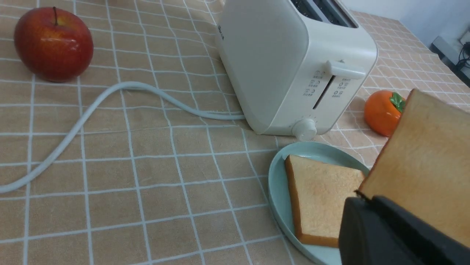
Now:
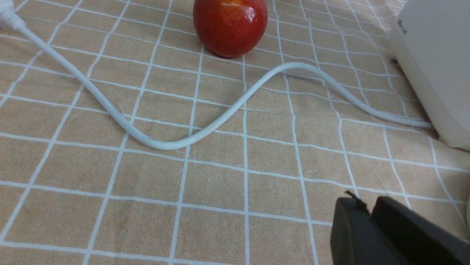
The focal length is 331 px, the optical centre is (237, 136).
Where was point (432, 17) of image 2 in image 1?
[239, 29]
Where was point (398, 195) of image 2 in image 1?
[217, 181]
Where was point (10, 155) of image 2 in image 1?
out of view
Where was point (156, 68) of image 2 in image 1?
out of view
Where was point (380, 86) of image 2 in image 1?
[207, 87]
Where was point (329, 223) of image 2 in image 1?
[161, 219]
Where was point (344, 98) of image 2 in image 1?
[176, 105]
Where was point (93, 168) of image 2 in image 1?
out of view
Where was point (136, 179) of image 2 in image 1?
out of view
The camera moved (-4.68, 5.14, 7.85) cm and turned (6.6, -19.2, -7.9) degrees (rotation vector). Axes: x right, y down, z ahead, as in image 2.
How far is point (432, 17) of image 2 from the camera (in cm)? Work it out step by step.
Same point in image 1: (239, 29)
Lens distortion: small
Corrected for the turn = (239, 29) rotated by (-6.6, 19.2, 7.9) degrees = (365, 74)
Parallax in x = 365 − 432 = -67 px
Pixels from centre = 365 − 237 = 128 px
Depth = (focal length × move right − pixels from centre × move ahead) ÷ parallax = (331 × (-4.68) − 128 × 7.85) ÷ (-67) = (-1549.08 − 1004.8) ÷ (-67) = -2553.88 ÷ (-67) = 38.1 cm
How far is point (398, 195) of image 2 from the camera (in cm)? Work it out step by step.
Same point in image 1: (217, 181)
Lens distortion: small
Corrected for the turn = (217, 181) rotated by (-6.6, 19.2, 7.9) degrees = (322, 228)
Parallax in x = 322 − 398 = -76 px
Pixels from centre = 322 − 237 = 85 px
Depth = (focal length × move right − pixels from centre × move ahead) ÷ parallax = (331 × (-4.68) − 85 × 7.85) ÷ (-76) = (-1549.08 − 667.25) ÷ (-76) = -2216.33 ÷ (-76) = 29.2 cm
